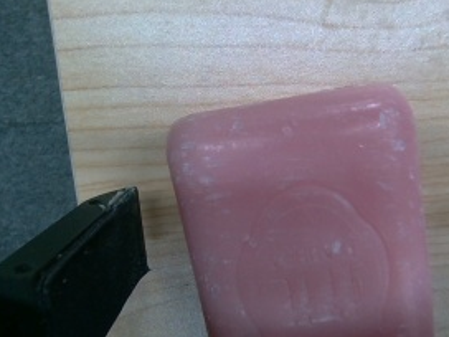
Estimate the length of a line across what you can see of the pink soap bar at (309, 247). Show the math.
True size ~ 5.0 cm
Opposite edges: (192, 259), (425, 236)
Size in the image = sqrt((425 - 192)**2 + (259 - 236)**2) = 234 px
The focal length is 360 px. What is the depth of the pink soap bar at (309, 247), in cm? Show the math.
Distance = focal length * true size / size in the image = 360 * 5.0 / 234 = 7.7 cm
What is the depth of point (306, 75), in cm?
9.7
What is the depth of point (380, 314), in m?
0.078
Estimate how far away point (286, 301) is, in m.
0.077
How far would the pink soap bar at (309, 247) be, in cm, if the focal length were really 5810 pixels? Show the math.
Distance = focal length * true size / size in the image = 5810 * 5.0 / 234 = 124.1 cm
